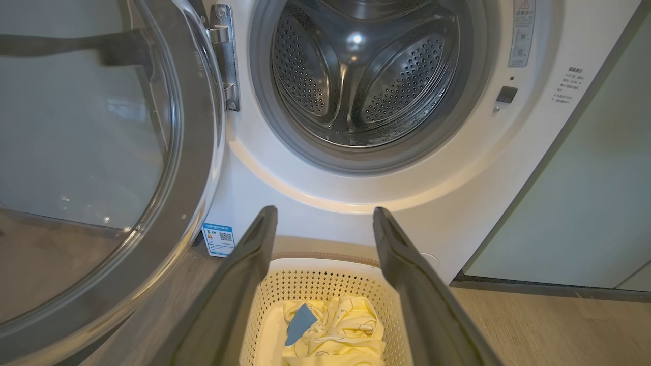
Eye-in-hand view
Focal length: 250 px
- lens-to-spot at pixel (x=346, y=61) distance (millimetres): 345
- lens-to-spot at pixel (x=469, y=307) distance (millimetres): 601
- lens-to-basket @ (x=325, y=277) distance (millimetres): 519
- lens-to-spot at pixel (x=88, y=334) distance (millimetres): 149
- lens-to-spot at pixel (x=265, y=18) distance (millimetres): 318
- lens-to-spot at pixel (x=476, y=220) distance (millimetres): 470
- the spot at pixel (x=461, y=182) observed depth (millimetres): 425
